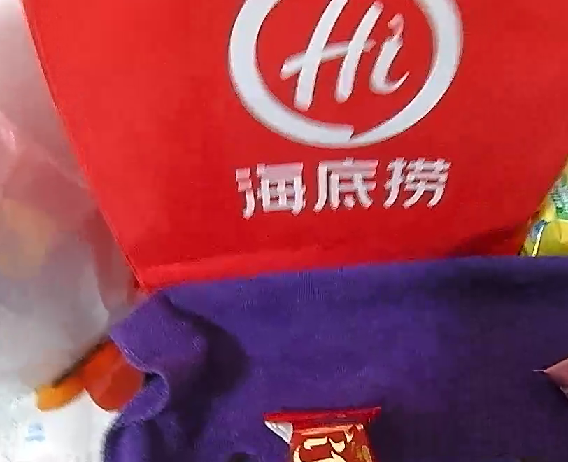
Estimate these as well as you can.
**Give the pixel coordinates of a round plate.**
No round plate in view.

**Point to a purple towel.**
(462, 339)

